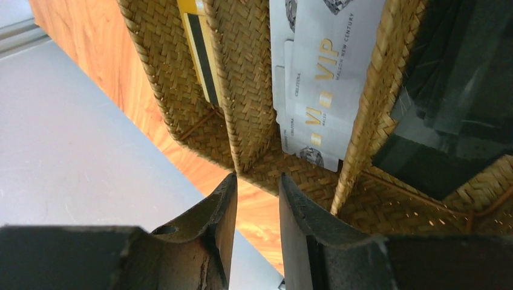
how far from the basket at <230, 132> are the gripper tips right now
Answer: about 2.0 inches
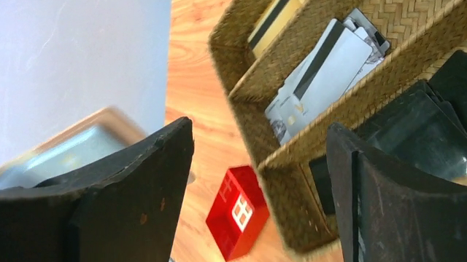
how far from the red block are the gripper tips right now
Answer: about 11.7 inches
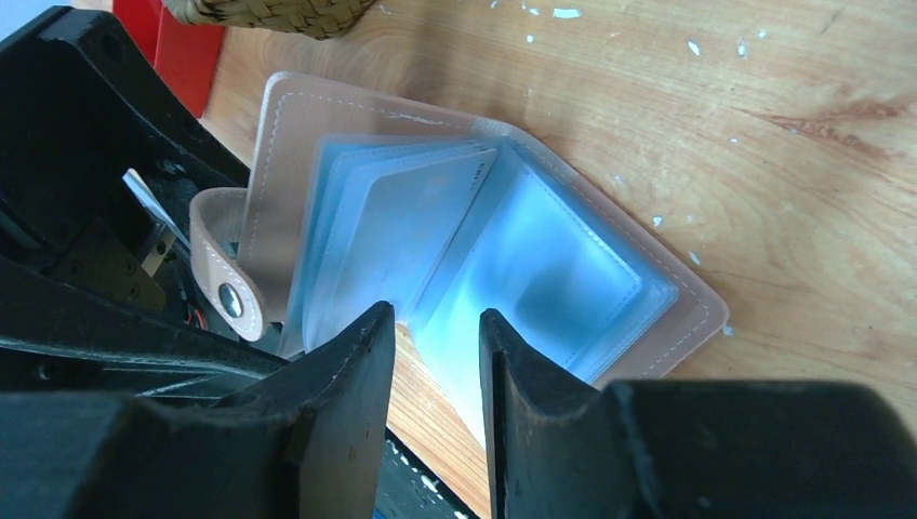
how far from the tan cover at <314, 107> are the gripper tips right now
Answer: about 2.8 inches
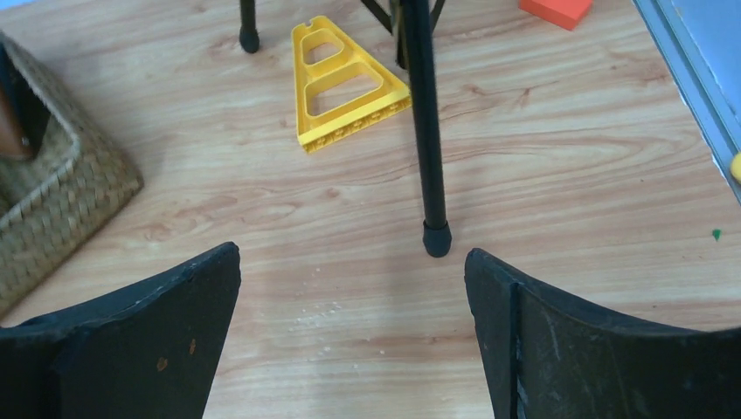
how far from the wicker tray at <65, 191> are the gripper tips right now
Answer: about 9.9 inches
